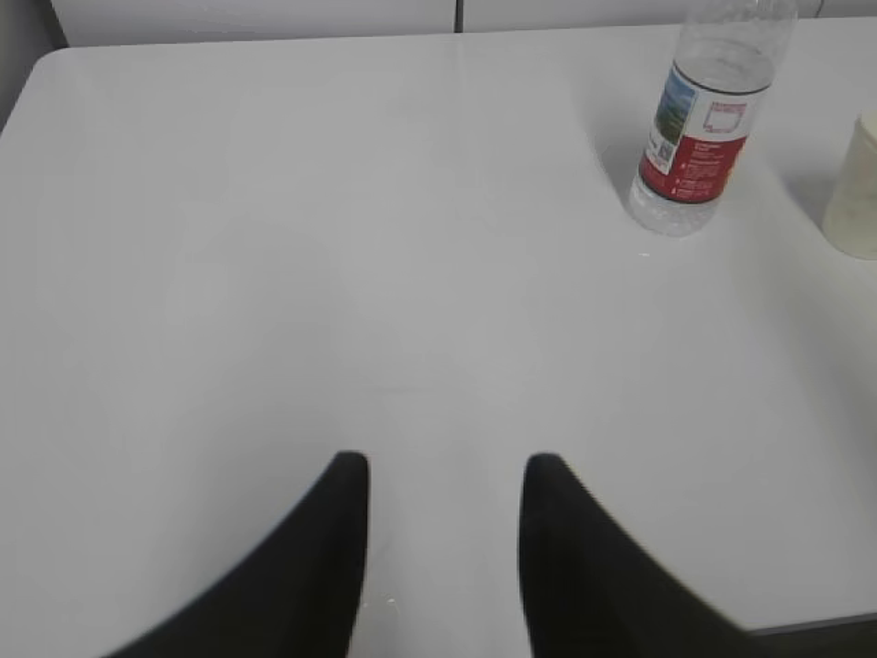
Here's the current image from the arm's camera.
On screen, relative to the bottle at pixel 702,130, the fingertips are lower.
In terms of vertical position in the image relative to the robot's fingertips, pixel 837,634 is further down.
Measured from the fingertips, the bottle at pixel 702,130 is 0.37 metres away.
